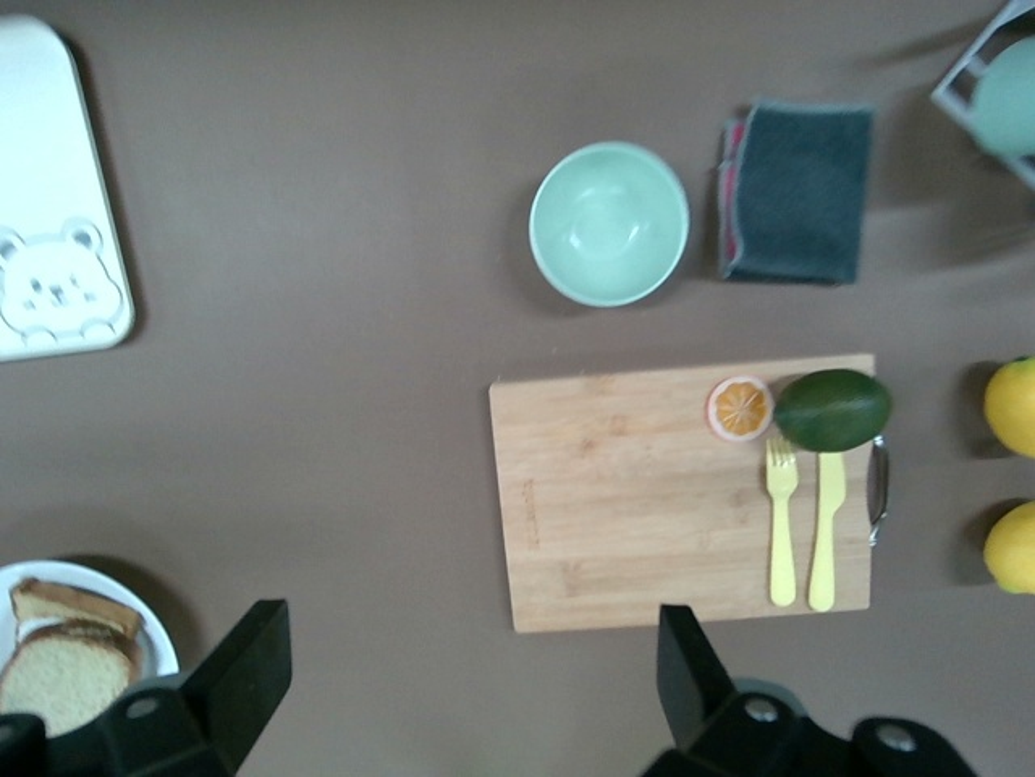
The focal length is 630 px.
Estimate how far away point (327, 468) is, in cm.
57.9
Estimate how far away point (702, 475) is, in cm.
54.9
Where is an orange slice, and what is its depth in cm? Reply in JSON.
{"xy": [741, 400], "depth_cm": 53.2}
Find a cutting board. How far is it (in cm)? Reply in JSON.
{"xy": [634, 510], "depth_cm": 55.8}
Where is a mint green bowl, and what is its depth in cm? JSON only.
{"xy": [608, 222], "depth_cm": 51.6}
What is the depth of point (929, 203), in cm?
51.5
